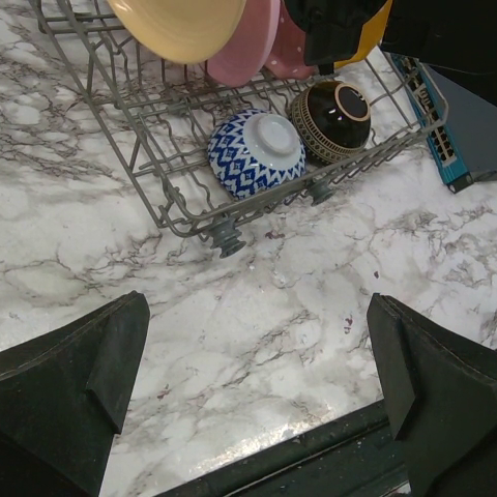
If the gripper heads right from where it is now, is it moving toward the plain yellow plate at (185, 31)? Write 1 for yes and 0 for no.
0
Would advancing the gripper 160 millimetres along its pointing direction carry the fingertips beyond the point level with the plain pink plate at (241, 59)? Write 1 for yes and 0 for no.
0
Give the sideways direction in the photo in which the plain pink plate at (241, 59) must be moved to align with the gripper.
right
